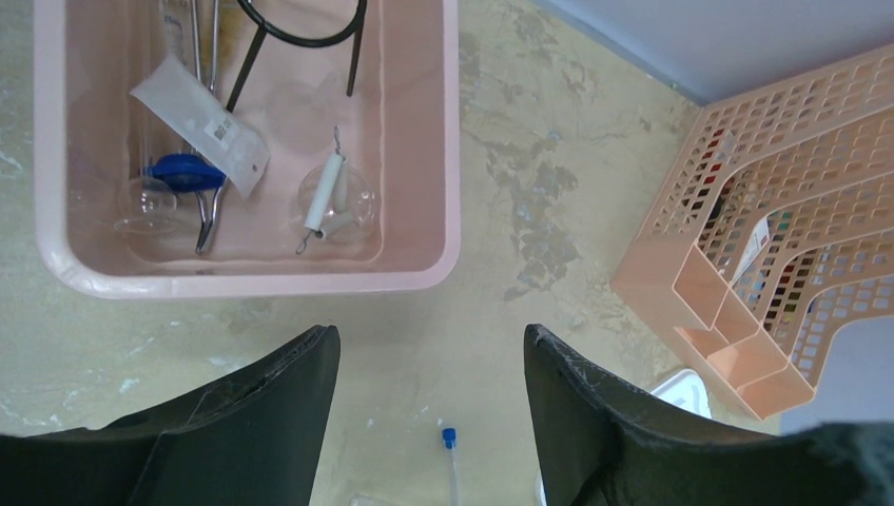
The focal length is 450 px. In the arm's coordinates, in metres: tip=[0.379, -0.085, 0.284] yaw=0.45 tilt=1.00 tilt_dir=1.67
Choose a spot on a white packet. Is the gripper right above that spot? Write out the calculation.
White packet: pixel (172, 92)
Spot straight below the gripper: (293, 307)
Offset right in the picture: about -0.093 m
Offset up in the picture: about 0.146 m
Picture right, in the arm's axes = (cos(yaw), sin(yaw)) = (cos(0.45), sin(0.45)) = (0.900, 0.435)
Picture up, in the arm's axes = (-sin(yaw), cos(yaw)) = (-0.435, 0.900)
Move = offset right * picture right + offset up * picture up = -0.093 * (0.900, 0.435) + 0.146 * (-0.435, 0.900) = (-0.147, 0.091) m
Target = tip + move = (0.379, -0.085) + (-0.147, 0.091) = (0.232, 0.006) m
Length of the move = sqrt((-0.147)^2 + 0.091^2) = 0.173 m
Lined up (within 0.02 m)? 0.173 >= 0.02, so no
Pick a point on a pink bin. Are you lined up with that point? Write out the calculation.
Pink bin: pixel (399, 116)
Spot straight below the gripper: (293, 307)
Offset right in the picture: about 0.064 m
Offset up in the picture: about 0.152 m
Picture right, in the arm's axes = (cos(yaw), sin(yaw)) = (cos(0.45), sin(0.45)) = (0.900, 0.435)
Picture up, in the arm's axes = (-sin(yaw), cos(yaw)) = (-0.435, 0.900)
Move = offset right * picture right + offset up * picture up = 0.064 * (0.900, 0.435) + 0.152 * (-0.435, 0.900) = (-0.009, 0.165) m
Target = tip + move = (0.379, -0.085) + (-0.009, 0.165) = (0.370, 0.080) m
Length of the move = sqrt((-0.009)^2 + 0.165^2) = 0.165 m
Lined up (within 0.02 m)? 0.165 >= 0.02, so no
